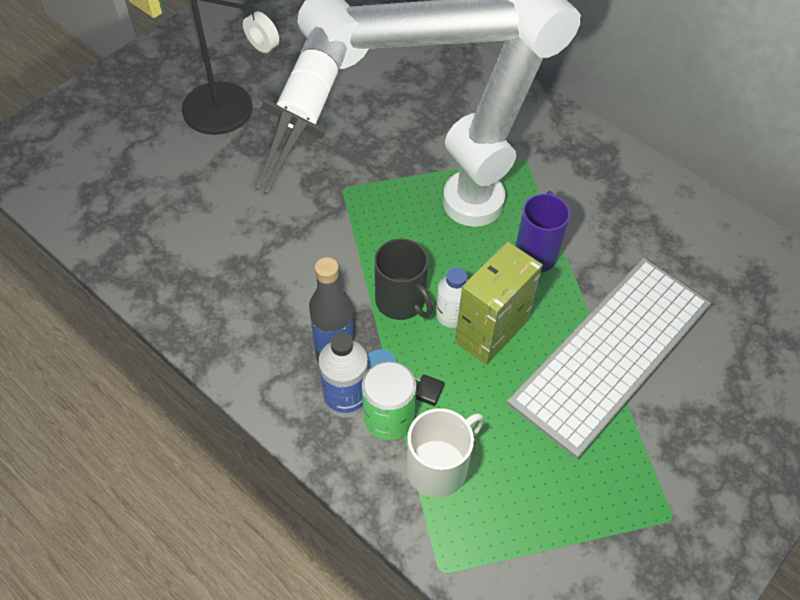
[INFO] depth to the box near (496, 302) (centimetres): 120
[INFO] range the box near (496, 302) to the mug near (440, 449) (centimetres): 23
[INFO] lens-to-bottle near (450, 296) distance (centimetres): 130
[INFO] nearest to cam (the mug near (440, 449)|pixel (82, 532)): mug near (440, 449)
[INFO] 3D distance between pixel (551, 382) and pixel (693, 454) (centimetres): 23
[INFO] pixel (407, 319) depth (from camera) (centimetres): 137
